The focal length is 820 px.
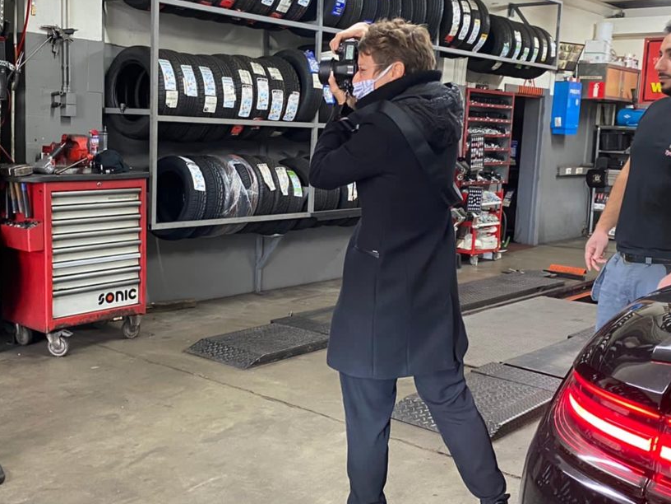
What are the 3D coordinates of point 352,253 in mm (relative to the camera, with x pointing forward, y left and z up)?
(2379, -47, -4)

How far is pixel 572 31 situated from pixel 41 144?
9.26 metres

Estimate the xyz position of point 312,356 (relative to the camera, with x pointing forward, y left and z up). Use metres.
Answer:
(4.84, 0.14, -0.62)

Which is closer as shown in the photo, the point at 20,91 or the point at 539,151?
the point at 20,91

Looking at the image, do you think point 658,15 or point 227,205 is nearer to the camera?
point 227,205

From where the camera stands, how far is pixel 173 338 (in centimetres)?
510

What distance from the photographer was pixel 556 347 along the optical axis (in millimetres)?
5285

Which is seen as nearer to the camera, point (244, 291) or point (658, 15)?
point (244, 291)

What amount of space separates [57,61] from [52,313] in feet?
5.27

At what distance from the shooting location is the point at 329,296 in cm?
678

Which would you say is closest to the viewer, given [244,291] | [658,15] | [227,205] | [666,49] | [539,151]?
[666,49]

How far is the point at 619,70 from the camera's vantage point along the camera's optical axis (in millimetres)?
11667

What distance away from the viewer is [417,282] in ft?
7.73

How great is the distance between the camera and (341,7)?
6415 millimetres

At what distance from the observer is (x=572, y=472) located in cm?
125

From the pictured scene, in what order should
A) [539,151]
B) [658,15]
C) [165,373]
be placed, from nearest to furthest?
[165,373] < [539,151] < [658,15]

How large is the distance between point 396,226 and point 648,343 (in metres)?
0.99

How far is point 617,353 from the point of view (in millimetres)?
1407

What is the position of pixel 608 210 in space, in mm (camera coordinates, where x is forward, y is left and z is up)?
(3486, -1125, 172)

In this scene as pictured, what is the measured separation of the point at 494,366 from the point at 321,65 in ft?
8.96

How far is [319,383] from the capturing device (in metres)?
4.33

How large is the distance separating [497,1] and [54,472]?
332 inches

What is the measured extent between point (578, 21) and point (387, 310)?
11046 mm
